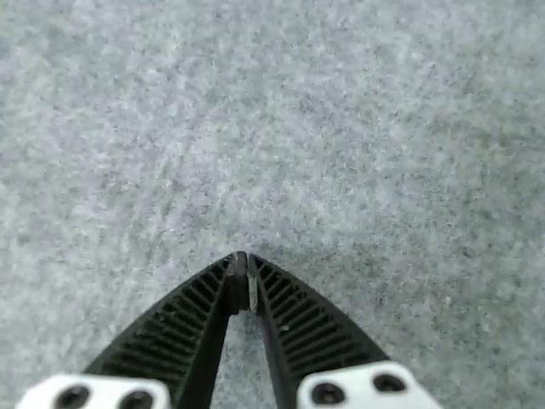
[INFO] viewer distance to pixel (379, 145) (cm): 12.7
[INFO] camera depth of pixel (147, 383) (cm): 7.2
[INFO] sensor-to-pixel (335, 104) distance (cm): 12.9
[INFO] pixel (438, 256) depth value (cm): 12.4
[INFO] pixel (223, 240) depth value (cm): 12.9
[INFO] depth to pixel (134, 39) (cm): 13.3
